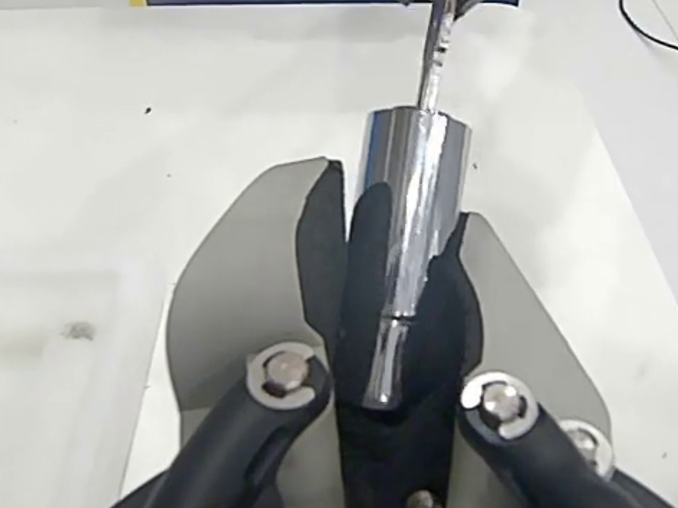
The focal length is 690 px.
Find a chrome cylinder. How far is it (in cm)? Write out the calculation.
Pixel: (417, 152)
Opposite edges: (380, 408), (422, 109)
Apparent span = sqrt((422 - 380)^2 + (408 - 109)^2) = 302 px
Real span: about 5.1 cm
Distance from the camera = focal length * real span / apparent span = 690 * 5.1 / 302 = 11.7 cm
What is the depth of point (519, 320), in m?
0.098
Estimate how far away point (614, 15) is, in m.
1.832
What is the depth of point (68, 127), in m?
0.532
